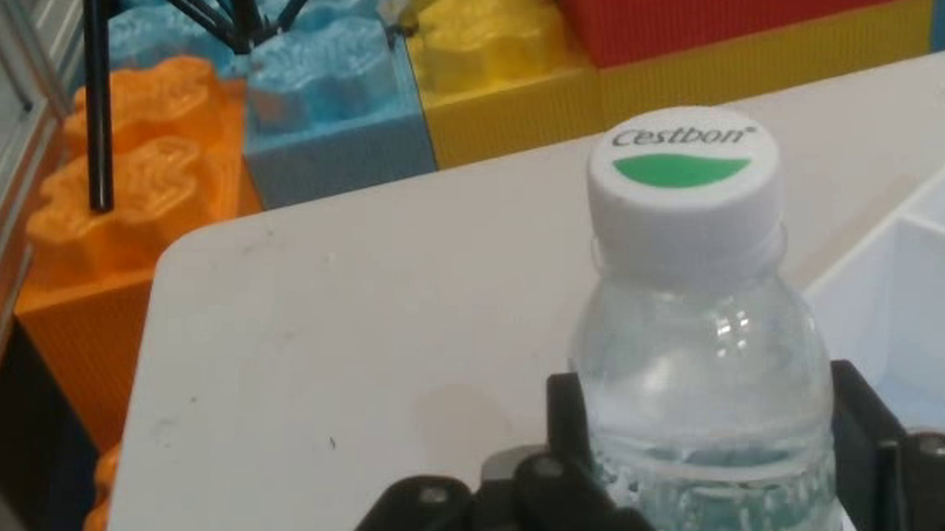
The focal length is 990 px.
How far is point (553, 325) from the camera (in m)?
0.434
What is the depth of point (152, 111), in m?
0.782
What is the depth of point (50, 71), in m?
0.817
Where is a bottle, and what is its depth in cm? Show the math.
Location: (698, 352)
Endpoints: (581, 379), (814, 326)
Size in pixels = sqrt((814 - 581)**2 + (379 - 326)**2) = 239 px
True size ~ 4.2 cm
Distance from the camera = focal length * true size / size in pixels = 990 * 4.2 / 239 = 17.4 cm
